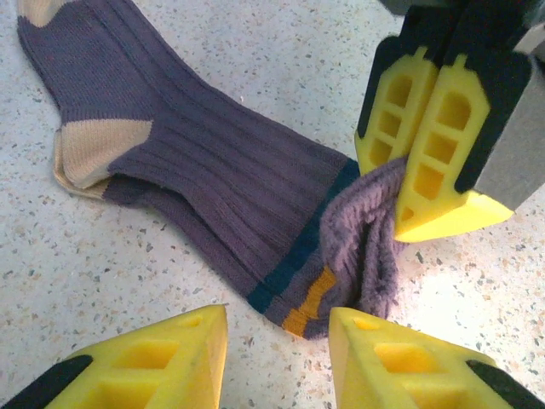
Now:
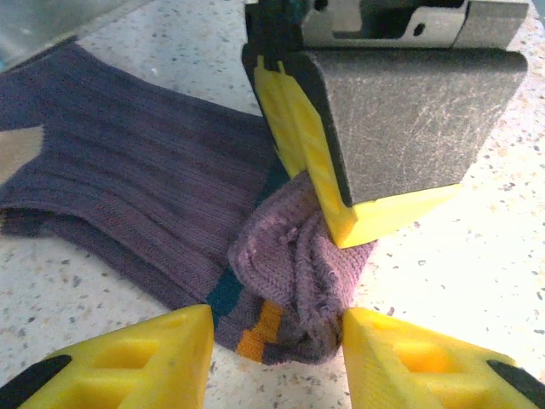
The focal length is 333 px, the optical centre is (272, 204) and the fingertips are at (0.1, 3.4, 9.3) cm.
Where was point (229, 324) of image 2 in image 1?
[280, 302]
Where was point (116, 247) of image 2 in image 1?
[196, 223]
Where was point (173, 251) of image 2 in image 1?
[244, 236]
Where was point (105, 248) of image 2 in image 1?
[186, 222]
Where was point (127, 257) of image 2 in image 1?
[203, 233]
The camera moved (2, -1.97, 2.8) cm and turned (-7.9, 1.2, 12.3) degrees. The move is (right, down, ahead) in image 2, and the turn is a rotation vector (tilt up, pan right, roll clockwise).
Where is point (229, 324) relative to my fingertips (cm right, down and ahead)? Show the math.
Same point in image 1: (280, 302)
Lens distortion: small
Without the rotation = (280, 302) rotated by (7.9, -1.2, -12.3) degrees = (288, 251)
Shift in y = 251 - 324 = -73 px
Pixels from centre = 251 - 204 = 47 px
Depth = (focal length × move down - pixels from centre × move ahead) / shift = (333 × (-1.97) - 47 × 2.8) / (-73) = (-656.01 - 131.6) / (-73) = -787.61 / (-73) = 10.8 cm
Right of the camera = (x - centre x) × depth / focal length = (229 - 272) × 10.8 / 333 = -1.4 cm
Down from the camera = (y - centre y) × depth / focal length = (324 - 204) × 10.8 / 333 = 3.9 cm
Offset = (right, down, depth) - fingertips = (-1.4, 3.9, 10.8) - (0.1, 3.4, 9.3) = (-1.5, 0.5, 1.5) cm
Between the fingers? maybe
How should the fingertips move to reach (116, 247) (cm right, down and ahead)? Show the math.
Same point in image 1: (196, 223)
Lens distortion: small
Without the rotation = (196, 223) rotated by (7.9, -1.2, -12.3) degrees = (190, 194)
Shift in x = 190 - 116 = 74 px
Pixels from centre = 190 - 272 = -82 px
Depth = (focal length × move right - pixels from centre × move ahead) / shift = (333 × 2 - (-82) × 2.8) / 74 = (666 - (-229.6)) / 74 = 895.6 / 74 = 12.1 cm
Right of the camera = (x - centre x) × depth / focal length = (116 - 272) × 12.1 / 333 = -5.7 cm
Down from the camera = (y - centre y) × depth / focal length = (247 - 204) × 12.1 / 333 = 1.6 cm
Offset = (right, down, depth) - fingertips = (-5.7, 1.6, 12.1) - (0.1, 3.4, 9.3) = (-5.8, -1.8, 2.8) cm
Between the fingers? no
